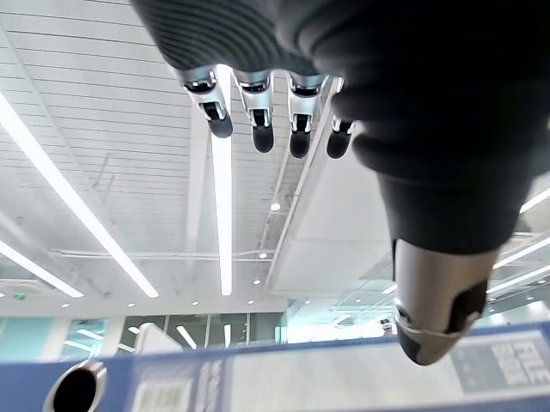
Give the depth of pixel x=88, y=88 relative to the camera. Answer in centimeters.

128.8 cm.

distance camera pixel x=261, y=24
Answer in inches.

2.6 in.

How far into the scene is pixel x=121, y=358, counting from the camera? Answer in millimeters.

145 mm.

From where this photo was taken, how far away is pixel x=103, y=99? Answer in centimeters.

133.9 cm.

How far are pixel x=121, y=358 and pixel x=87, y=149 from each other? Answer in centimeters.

184.5 cm.

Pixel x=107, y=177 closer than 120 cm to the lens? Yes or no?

No.

